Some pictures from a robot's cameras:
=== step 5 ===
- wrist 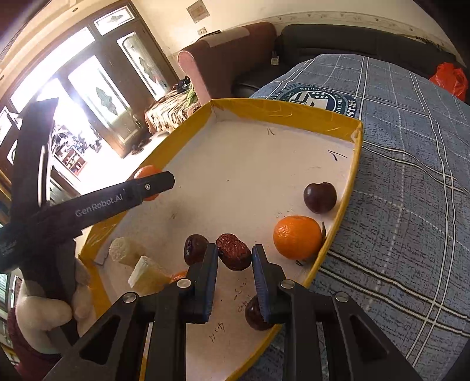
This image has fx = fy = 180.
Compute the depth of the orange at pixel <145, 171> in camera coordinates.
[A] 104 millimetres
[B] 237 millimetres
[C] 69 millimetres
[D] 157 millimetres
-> [D]
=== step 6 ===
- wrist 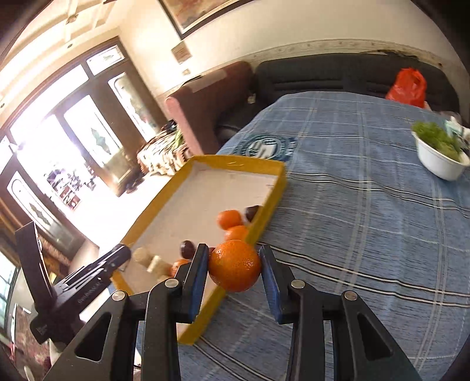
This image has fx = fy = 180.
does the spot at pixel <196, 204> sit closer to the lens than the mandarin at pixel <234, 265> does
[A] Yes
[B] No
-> [B]
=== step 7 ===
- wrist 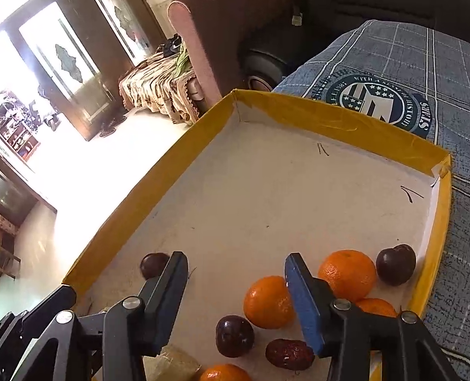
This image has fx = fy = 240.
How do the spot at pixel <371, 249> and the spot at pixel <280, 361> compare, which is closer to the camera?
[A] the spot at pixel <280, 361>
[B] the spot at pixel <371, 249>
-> [A]
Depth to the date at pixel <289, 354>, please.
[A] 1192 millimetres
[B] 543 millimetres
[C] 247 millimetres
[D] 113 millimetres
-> [D]
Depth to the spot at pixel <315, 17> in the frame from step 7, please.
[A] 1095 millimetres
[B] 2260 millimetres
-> [A]
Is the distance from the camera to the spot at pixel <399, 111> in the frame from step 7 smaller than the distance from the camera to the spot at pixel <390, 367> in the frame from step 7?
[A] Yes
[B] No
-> [B]
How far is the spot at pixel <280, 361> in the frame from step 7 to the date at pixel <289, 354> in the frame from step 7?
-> 7 millimetres.
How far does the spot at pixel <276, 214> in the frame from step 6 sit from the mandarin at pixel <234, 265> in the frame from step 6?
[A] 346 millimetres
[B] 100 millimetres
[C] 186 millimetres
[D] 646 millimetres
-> [C]
